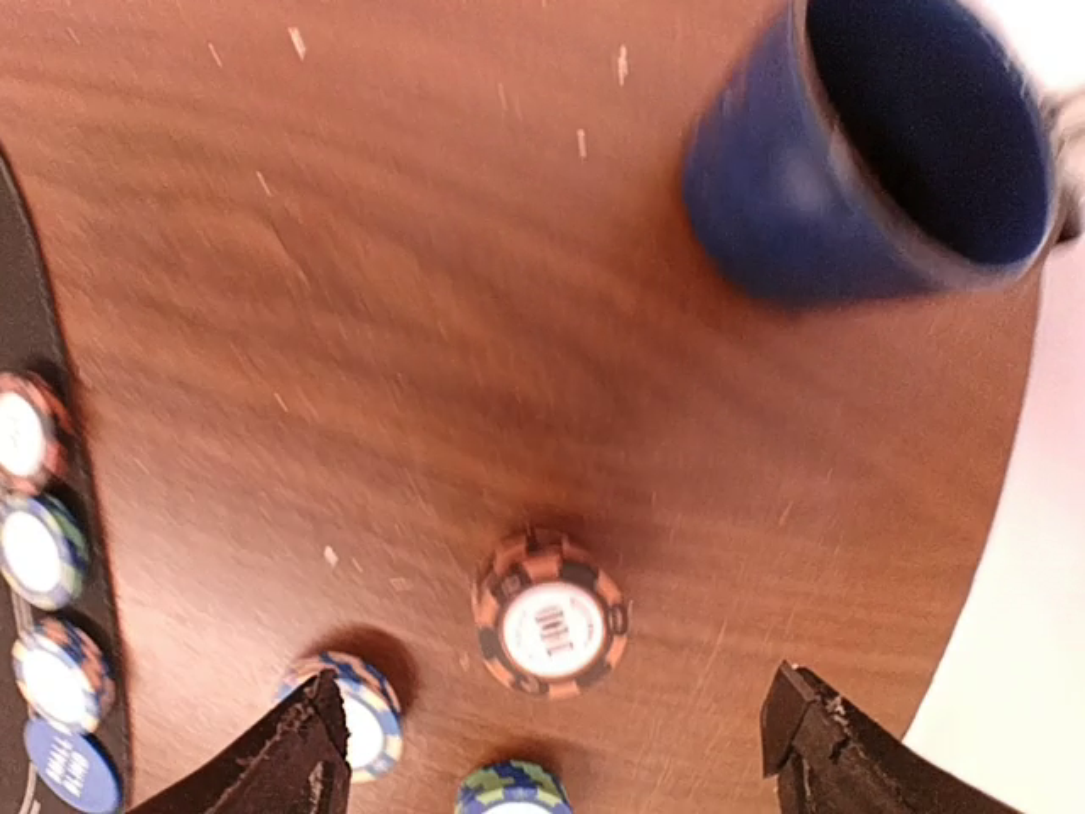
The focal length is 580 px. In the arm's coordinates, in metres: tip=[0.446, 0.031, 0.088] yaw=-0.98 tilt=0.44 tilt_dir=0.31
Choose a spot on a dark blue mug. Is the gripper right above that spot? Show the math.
Dark blue mug: at (853, 216)
Spot straight below the gripper: (539, 633)
Gap right in the image ≈ 0.059 m
Gap up in the image ≈ 0.090 m
Image right, in the arm's axes = (cos(yaw), sin(yaw)) = (cos(-0.98), sin(-0.98)) = (0.557, -0.830)
Image up, in the arm's axes = (-sin(yaw), cos(yaw)) = (0.830, 0.557)
Move = gap right × image right + gap up × image up = 0.059 × (0.557, -0.830) + 0.090 × (0.830, 0.557) = (0.108, 0.001) m
Goal = tip + move = (0.446, 0.031) + (0.108, 0.001) = (0.554, 0.032) m
Length of the move = √(0.108² + 0.001²) = 0.108 m
Lined up (within 0.02 m)? 0.108 ≥ 0.02, so no
